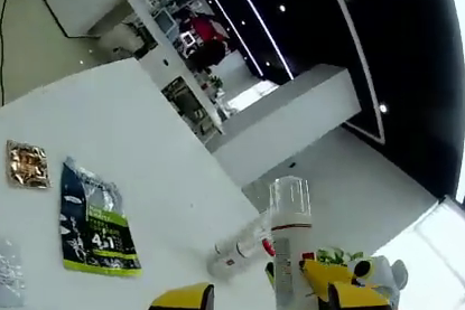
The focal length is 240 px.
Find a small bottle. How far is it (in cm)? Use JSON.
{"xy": [296, 301], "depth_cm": 15.4}
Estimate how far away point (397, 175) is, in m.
2.994
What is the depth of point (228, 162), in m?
2.961
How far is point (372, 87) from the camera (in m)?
2.712
